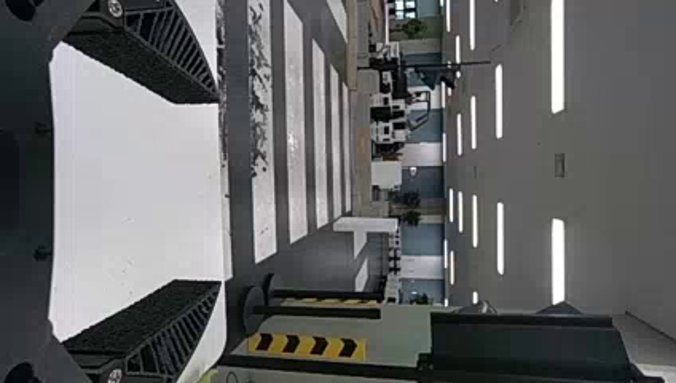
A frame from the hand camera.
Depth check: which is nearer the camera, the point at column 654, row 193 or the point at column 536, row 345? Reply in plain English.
Of the point at column 654, row 193 and the point at column 536, row 345, the lower depth value goes to the point at column 536, row 345.
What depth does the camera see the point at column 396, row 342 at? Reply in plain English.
The point at column 396, row 342 appears at a camera distance of 2.32 m.
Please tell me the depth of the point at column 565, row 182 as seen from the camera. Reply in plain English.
The distance between the lens and the point at column 565, row 182 is 3.58 m.
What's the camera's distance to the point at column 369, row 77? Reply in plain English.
The estimated depth of the point at column 369, row 77 from the camera is 6.66 m.
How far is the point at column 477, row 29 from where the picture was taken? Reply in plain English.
Along the camera's viewing axis, the point at column 477, row 29 is 7.61 m out.
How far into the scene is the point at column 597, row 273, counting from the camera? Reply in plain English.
The point at column 597, row 273 has a depth from the camera of 2.98 m.
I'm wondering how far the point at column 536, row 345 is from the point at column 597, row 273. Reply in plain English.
The straight-line distance between the point at column 597, row 273 and the point at column 536, row 345 is 2.16 m.
